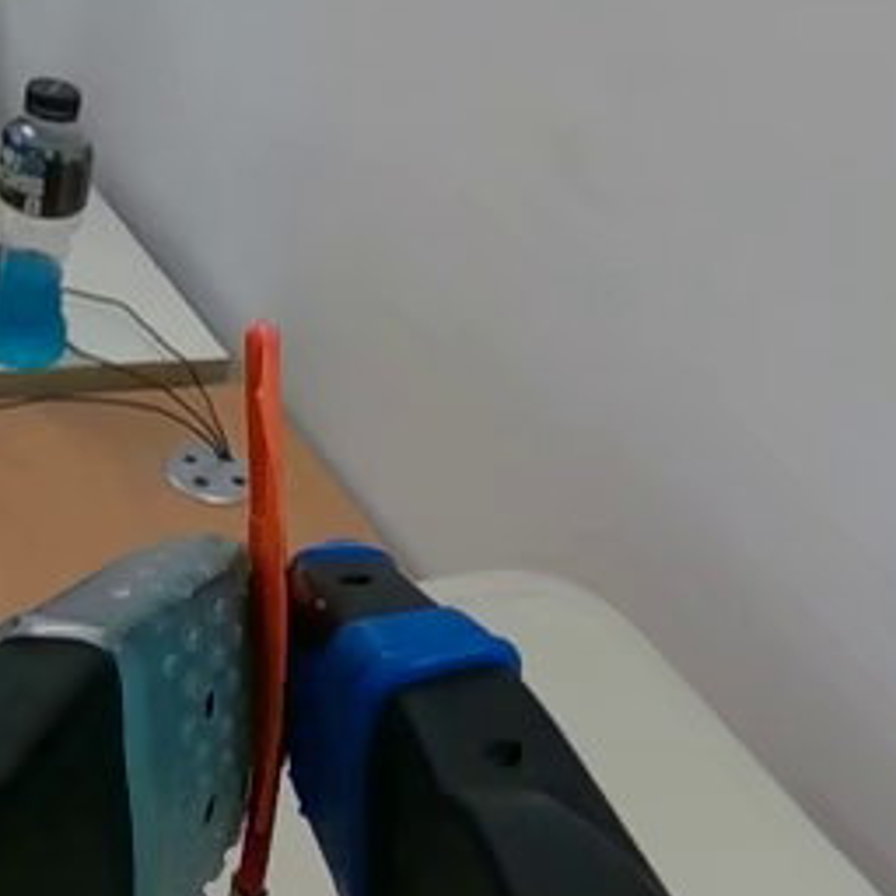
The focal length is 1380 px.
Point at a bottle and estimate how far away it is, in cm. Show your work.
Pixel: (43, 169)
Edge pixels: (16, 365), (56, 81)
Size in the image = √((56 − 16)² + (365 − 81)²) = 287 px
Physical size ≈ 22.0 cm
Distance from the camera = focal length × physical size / size in the image = 1380 × 22.0 / 287 = 105.8 cm
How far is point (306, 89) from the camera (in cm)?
104.9
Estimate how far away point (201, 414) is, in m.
1.103
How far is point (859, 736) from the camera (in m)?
0.733
